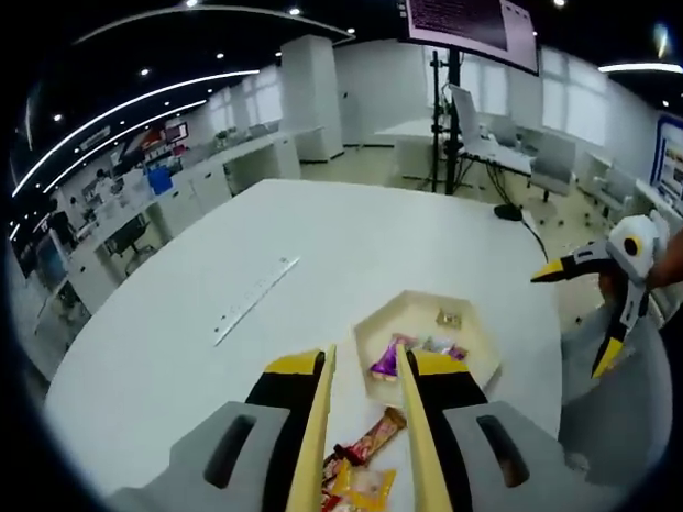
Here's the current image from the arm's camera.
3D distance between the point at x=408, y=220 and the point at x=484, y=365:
442 millimeters.
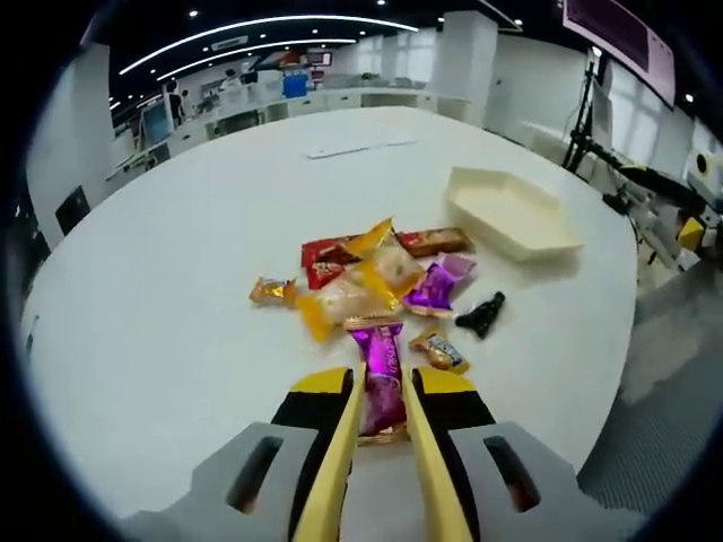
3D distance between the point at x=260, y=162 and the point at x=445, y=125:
653 millimeters.
